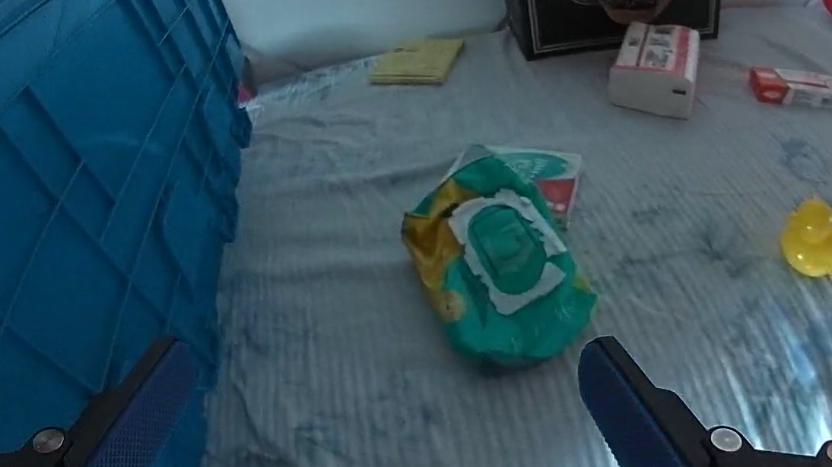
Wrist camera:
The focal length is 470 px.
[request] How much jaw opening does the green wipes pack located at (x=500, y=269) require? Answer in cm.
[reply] Probably around 9.9cm.
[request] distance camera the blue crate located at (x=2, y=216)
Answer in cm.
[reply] The blue crate located at (x=2, y=216) sits about 12.7cm away.
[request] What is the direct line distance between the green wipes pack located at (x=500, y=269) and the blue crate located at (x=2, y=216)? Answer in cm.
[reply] That's roughly 28.3cm.
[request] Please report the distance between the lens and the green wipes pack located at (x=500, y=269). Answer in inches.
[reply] 12.1in.
